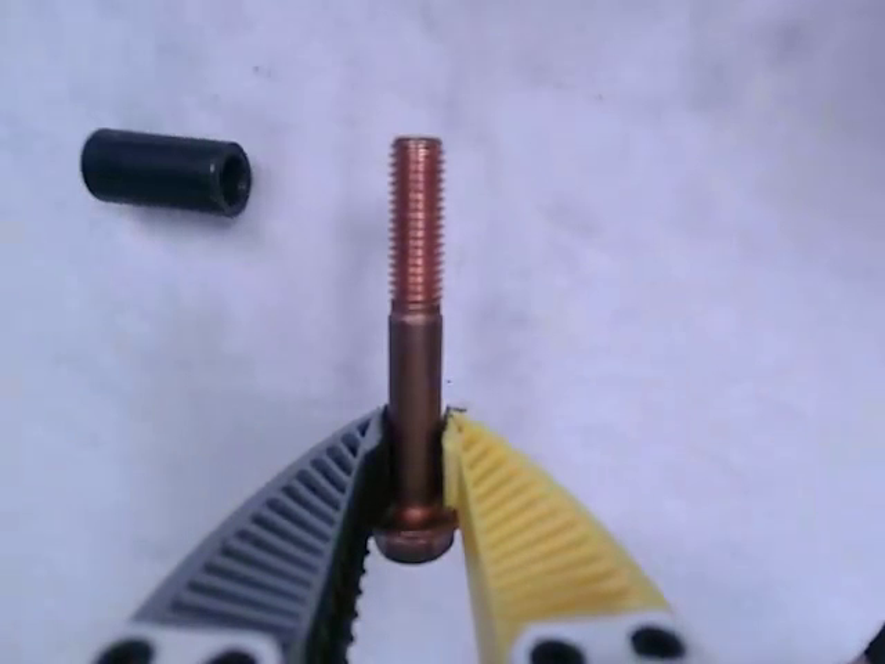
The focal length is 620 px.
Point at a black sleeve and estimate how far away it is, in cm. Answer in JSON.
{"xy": [166, 172], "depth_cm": 14.8}
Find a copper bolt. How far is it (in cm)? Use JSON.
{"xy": [415, 275], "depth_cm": 11.4}
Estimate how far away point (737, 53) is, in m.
0.136
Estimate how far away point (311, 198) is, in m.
0.160
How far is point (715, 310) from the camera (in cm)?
15.0
